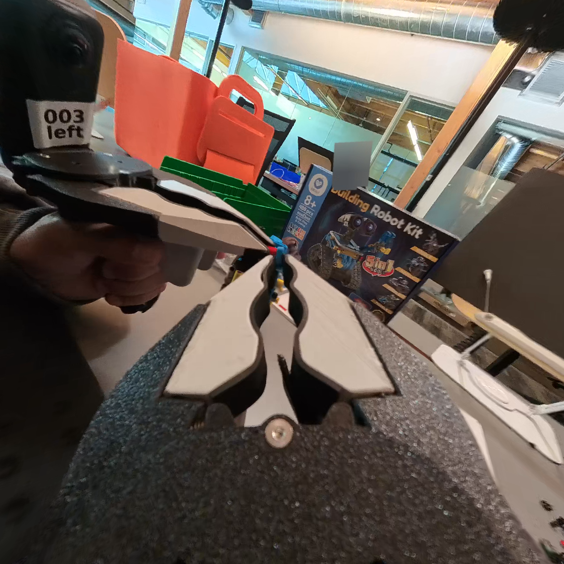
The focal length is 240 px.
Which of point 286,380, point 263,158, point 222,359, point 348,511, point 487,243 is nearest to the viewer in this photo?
point 348,511

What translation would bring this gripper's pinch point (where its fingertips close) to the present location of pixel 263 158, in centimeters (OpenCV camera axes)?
(-5.9, -37.8, 60.0)

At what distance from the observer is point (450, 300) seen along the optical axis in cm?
349.8

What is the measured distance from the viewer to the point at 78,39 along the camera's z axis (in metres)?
0.13

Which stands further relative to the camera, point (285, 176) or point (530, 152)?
point (530, 152)

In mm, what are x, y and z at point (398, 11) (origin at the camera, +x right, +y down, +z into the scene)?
(1229, -2846, 2491)

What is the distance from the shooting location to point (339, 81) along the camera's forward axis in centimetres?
391.2

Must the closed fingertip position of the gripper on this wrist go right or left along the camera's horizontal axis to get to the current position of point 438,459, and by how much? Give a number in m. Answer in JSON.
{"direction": "right", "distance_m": 0.034}

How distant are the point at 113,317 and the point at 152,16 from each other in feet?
23.87

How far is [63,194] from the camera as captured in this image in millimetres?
123

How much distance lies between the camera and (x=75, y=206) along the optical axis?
0.413ft

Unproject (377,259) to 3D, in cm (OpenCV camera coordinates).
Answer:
(19.6, -4.7, 48.4)

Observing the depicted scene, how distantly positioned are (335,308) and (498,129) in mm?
4493

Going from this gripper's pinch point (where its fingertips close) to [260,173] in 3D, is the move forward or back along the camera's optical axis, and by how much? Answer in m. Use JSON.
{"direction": "forward", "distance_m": 1.081}

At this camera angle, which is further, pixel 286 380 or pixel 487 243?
pixel 487 243

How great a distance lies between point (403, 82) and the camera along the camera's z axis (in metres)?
3.27

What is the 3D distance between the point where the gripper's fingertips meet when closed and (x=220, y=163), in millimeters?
595

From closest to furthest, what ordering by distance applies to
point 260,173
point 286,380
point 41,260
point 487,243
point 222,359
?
point 222,359 → point 41,260 → point 286,380 → point 487,243 → point 260,173

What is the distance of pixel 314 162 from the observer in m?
2.02

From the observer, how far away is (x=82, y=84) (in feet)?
0.48

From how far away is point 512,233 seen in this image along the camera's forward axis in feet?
1.45

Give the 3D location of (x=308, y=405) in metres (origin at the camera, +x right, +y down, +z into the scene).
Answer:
(0.026, 0.124, 0.237)

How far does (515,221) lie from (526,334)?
0.693ft

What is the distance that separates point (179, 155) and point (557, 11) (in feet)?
5.53

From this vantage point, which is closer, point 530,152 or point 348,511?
point 348,511

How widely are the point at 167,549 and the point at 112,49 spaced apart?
1.09m

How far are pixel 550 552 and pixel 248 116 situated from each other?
86.9cm
